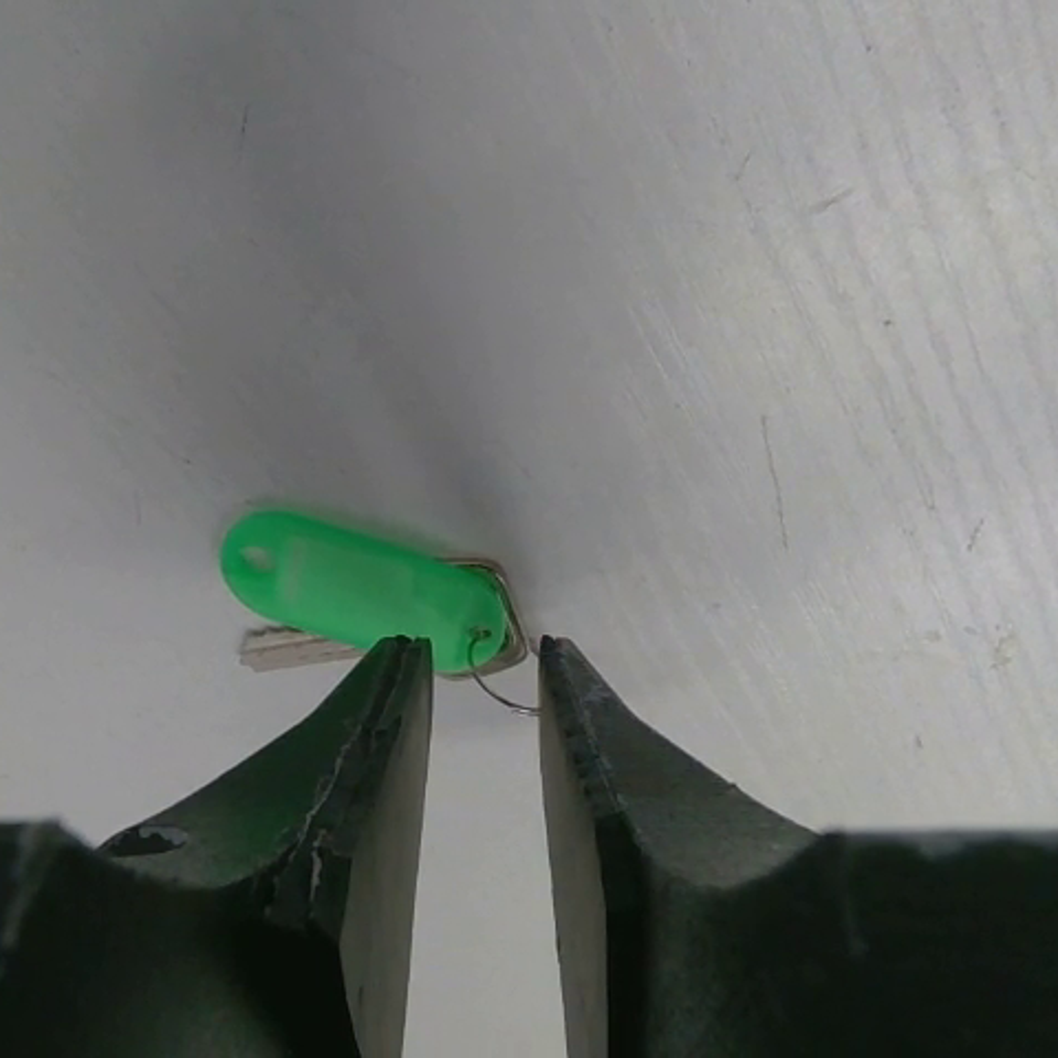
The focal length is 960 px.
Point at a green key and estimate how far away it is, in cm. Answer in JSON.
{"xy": [325, 578], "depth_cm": 15.9}
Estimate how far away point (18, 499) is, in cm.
16.2
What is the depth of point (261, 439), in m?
0.147
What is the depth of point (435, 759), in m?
0.192
